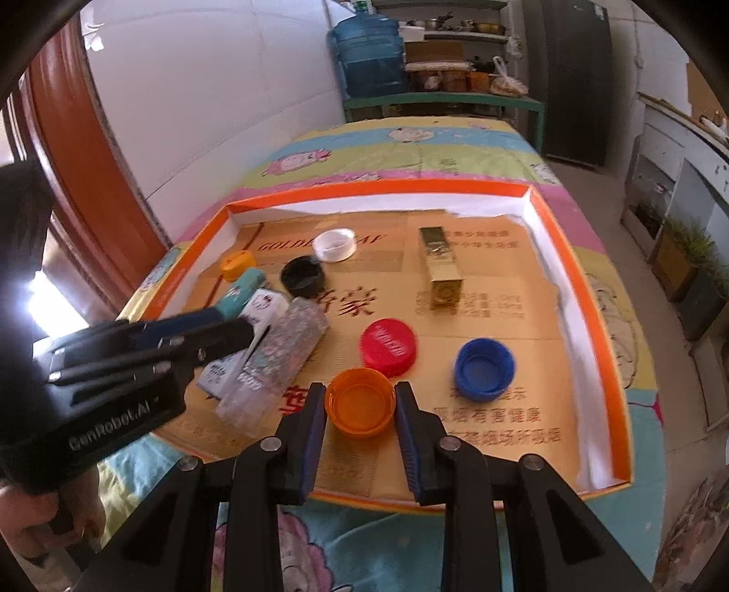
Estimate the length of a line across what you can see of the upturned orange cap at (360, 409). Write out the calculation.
Actual size ~ 3.1 cm
Edge pixels: (360, 367), (360, 438)
Size in the image = 438 - 367 = 71 px
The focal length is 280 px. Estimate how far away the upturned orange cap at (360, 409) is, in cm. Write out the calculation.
Depth = focal length * actual size / size in the image = 280 * 3.1 / 71 = 12.2 cm
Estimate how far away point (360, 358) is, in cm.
15.1
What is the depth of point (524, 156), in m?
0.313
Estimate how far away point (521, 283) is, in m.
0.161
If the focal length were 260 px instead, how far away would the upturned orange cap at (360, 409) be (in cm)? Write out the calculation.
Depth = focal length * actual size / size in the image = 260 * 3.1 / 71 = 11.4 cm
